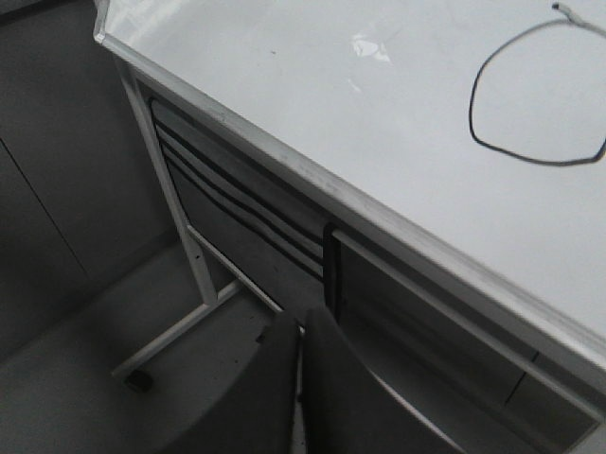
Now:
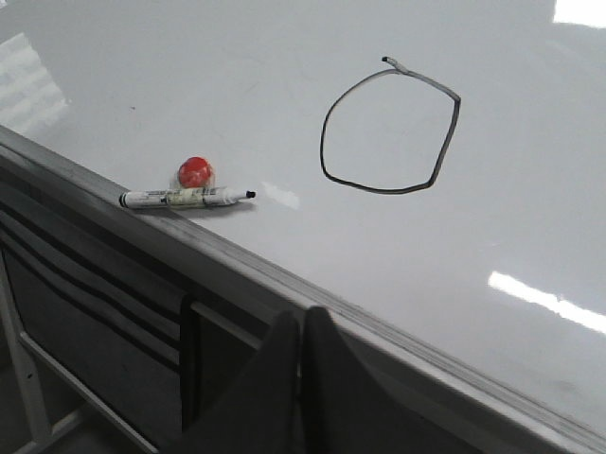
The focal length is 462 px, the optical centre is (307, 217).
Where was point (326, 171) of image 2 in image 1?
[474, 134]
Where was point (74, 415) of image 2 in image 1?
[233, 285]
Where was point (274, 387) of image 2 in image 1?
on the gripper
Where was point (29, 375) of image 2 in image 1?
[197, 256]
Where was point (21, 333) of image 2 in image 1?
[188, 225]
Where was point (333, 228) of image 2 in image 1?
[479, 195]
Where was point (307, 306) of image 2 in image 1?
[448, 269]
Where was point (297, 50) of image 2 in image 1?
out of view
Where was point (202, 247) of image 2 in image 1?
[346, 200]
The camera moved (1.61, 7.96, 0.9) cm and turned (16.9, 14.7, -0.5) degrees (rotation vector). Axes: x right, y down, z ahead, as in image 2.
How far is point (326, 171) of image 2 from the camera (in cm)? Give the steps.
Same point in image 1: (474, 134)
Lens distortion: small
Without the rotation = (474, 134) rotated by (-16.9, -14.7, 0.5) degrees = (347, 274)
Disparity in y = 274 − 171 = 103 px
Pixels from centre = 274 − 217 = 57 px
Depth = (focal length × move down − pixels from centre × move ahead) ÷ disparity = (462 × 7.96 − 57 × 0.9) ÷ 103 = (3677.52 − 51.3) ÷ 103 = 3626.22 ÷ 103 = 35.2 cm
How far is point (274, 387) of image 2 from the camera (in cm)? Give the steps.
Same point in image 1: it moves with the camera, so can't triangulate
Depth ≈ 7.8 cm
